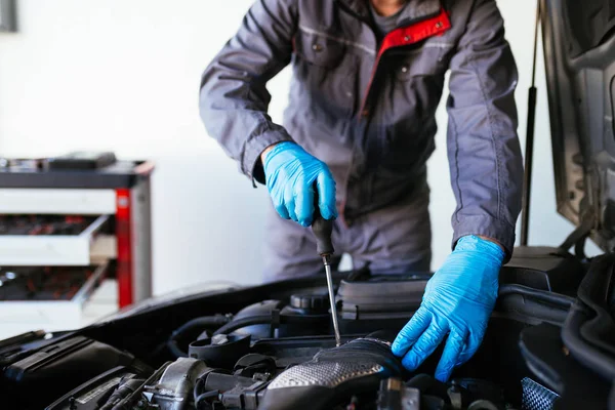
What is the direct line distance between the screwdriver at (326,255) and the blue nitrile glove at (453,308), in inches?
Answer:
7.2 inches
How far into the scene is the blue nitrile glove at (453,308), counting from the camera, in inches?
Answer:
42.7 inches
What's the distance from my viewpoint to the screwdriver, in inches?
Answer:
45.6 inches
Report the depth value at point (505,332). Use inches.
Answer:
43.4 inches
